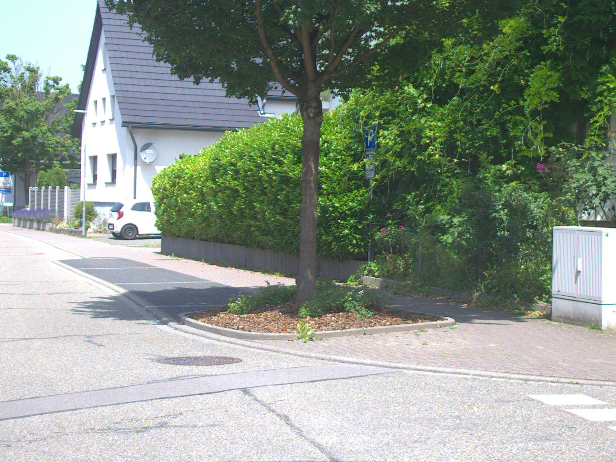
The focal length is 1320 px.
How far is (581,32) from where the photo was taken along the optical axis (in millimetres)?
20184

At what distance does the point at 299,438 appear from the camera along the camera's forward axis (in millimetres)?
8521

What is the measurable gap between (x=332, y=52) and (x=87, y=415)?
769cm

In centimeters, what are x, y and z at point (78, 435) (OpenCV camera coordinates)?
(-148, 131, 849)

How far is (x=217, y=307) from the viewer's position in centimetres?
1803

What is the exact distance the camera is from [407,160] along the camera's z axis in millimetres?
22143

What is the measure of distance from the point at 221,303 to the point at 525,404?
9051 millimetres

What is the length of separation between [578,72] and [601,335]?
22.3 feet

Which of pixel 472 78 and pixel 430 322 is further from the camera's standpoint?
pixel 472 78

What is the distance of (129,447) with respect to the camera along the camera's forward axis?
26.7 feet

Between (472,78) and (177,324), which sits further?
(472,78)

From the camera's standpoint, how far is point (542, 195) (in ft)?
70.0

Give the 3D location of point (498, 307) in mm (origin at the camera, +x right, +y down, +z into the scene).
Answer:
(2597, 1030, 17993)

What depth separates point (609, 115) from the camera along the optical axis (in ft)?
65.9

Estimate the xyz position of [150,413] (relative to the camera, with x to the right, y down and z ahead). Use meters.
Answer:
(-1.12, 1.29, 9.37)

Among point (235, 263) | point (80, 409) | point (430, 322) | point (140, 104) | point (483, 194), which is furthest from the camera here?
point (140, 104)

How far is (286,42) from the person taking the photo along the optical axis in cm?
1623

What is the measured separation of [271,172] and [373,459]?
18.9 m

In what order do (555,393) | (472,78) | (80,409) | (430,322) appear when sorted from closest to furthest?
(80,409)
(555,393)
(430,322)
(472,78)

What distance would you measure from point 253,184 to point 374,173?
15.8 feet

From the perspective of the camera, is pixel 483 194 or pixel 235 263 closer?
pixel 483 194

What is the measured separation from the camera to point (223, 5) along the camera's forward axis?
15416mm

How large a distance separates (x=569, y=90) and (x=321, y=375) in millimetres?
10534
